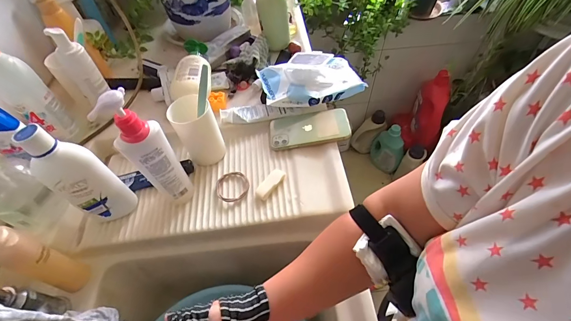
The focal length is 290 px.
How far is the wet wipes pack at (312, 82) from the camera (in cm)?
59.5
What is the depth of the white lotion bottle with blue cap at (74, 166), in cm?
41.9
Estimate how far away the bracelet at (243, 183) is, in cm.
50.0
